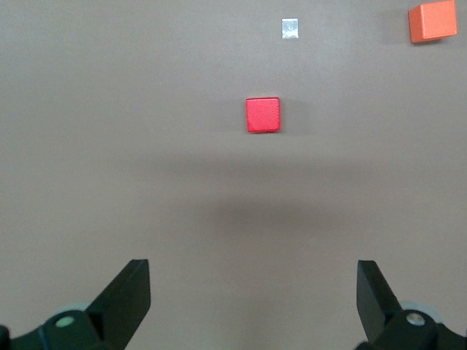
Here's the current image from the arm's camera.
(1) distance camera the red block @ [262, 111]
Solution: 51.8 cm.
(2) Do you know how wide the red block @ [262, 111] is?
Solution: 4.8 cm.
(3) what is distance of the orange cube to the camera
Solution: 49.8 cm.
